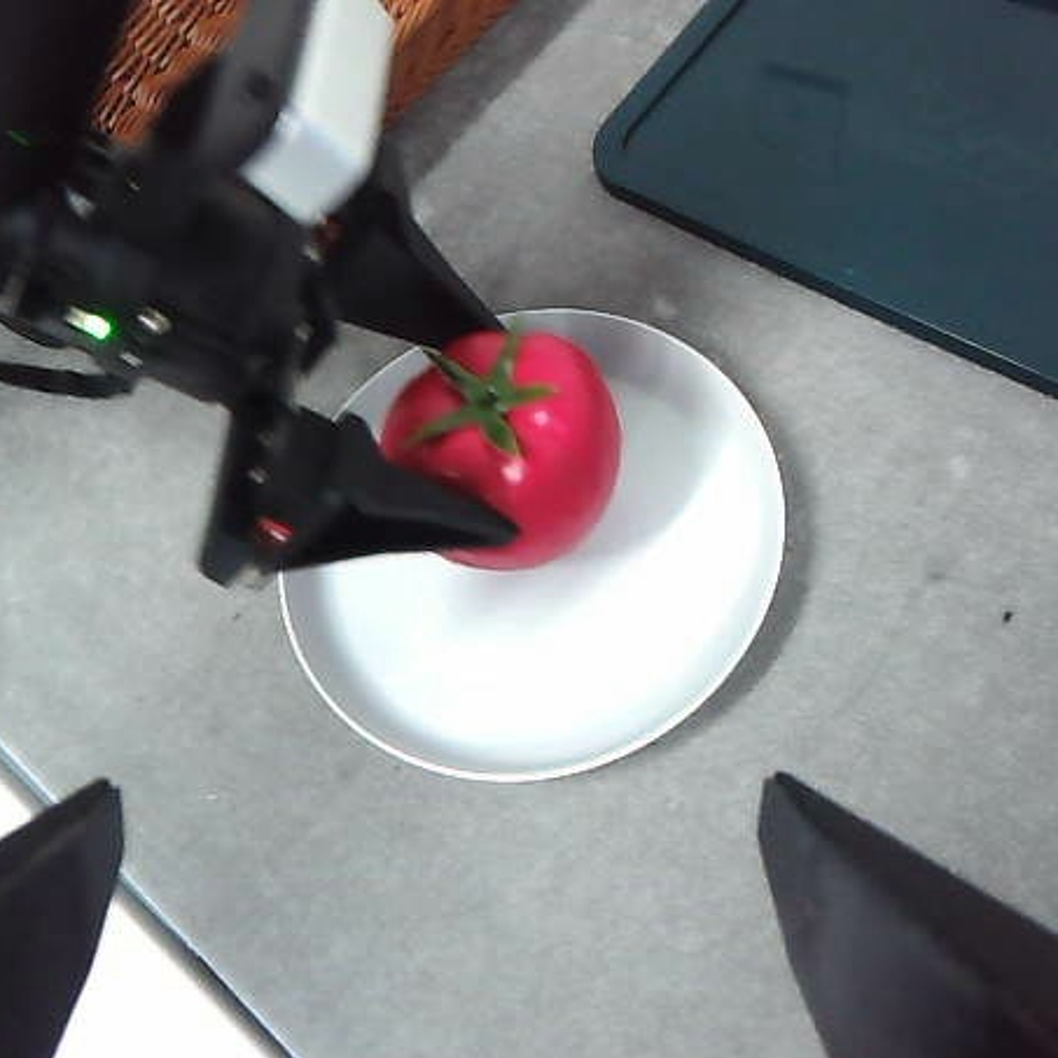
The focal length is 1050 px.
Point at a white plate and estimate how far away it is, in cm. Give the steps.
Position in the image: (545, 671)
Opposite edges: (397, 753), (722, 374)
Apparent span = √((722 − 397)² + (753 − 374)²) = 499 px
Actual span ≈ 17.9 cm
Distance = focal length × actual span / apparent span = 1050 × 17.9 / 499 = 37.7 cm
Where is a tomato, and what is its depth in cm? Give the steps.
Position in the image: (507, 419)
Opposite edges: (451, 346), (573, 548)
Apparent span = √((573 − 451)² + (548 − 346)²) = 236 px
Actual span ≈ 7.6 cm
Distance = focal length × actual span / apparent span = 1050 × 7.6 / 236 = 33.8 cm
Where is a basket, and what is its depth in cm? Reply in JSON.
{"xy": [171, 36], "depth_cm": 55.1}
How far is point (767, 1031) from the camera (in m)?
0.314
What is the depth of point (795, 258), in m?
0.403
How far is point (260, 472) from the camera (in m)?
0.280
